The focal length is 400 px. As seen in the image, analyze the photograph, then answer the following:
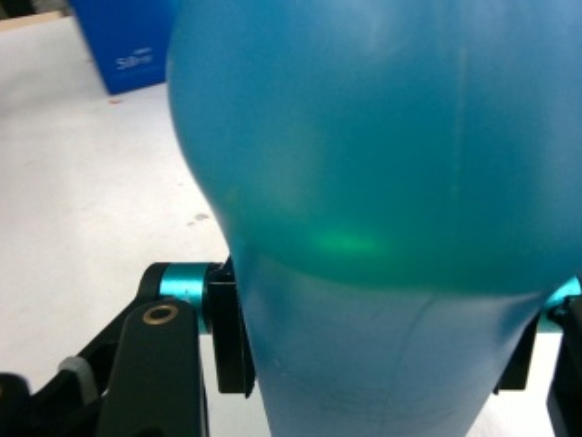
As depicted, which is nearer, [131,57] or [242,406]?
[242,406]

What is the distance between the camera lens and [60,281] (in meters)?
0.270

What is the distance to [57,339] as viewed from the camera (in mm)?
244

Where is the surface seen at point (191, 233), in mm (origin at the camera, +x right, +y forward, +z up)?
(-72, 294, -11)

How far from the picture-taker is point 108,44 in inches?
14.78

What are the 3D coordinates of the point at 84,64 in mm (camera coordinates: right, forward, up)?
(-230, 454, 172)

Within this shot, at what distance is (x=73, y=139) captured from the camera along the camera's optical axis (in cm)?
36.8

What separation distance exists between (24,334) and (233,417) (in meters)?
0.138

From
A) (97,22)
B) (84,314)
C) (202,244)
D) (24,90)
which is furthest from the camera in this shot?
(24,90)

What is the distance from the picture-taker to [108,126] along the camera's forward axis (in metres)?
0.379

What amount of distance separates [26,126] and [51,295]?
0.201 meters

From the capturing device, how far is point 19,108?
1.311 ft

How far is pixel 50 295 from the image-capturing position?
0.263 metres

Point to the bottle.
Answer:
(422, 137)

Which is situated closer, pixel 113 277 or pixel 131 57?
pixel 113 277

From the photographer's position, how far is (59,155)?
1.160 feet

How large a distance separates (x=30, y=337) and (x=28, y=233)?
0.087 metres

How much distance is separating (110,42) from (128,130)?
3.27 inches
